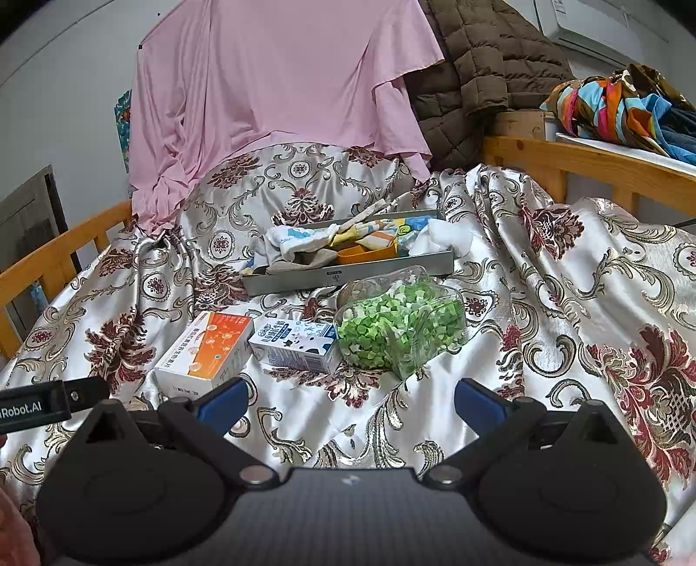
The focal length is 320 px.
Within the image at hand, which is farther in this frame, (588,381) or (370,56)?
(370,56)

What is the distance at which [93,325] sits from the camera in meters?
0.358

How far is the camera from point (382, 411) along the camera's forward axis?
0.268 metres

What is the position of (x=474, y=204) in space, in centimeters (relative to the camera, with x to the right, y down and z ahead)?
(24.7, -19.9, 60.1)

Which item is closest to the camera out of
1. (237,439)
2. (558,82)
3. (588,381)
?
(588,381)

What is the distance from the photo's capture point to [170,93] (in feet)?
3.033

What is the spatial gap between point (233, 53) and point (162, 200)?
63.1cm

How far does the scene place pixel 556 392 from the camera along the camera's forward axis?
24.2 cm

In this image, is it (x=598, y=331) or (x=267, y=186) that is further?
(x=267, y=186)

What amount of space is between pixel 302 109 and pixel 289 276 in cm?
84.3

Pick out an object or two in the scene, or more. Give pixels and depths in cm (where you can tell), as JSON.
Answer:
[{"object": "pink cloth", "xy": [279, 87], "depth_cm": 97.3}, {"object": "small milk carton", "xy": [296, 344], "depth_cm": 36.2}, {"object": "grey tray", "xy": [348, 279]}, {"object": "orange-and-white box", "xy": [209, 348], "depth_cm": 33.2}]

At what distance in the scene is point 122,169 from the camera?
106.3cm

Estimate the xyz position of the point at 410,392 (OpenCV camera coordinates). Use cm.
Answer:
(5.1, 7.8, 27.5)

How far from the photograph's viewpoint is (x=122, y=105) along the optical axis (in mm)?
921

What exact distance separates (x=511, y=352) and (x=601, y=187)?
15.61 inches

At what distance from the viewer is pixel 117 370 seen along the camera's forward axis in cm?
33.1

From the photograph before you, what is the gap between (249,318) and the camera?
0.394 meters

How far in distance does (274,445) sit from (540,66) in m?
1.102
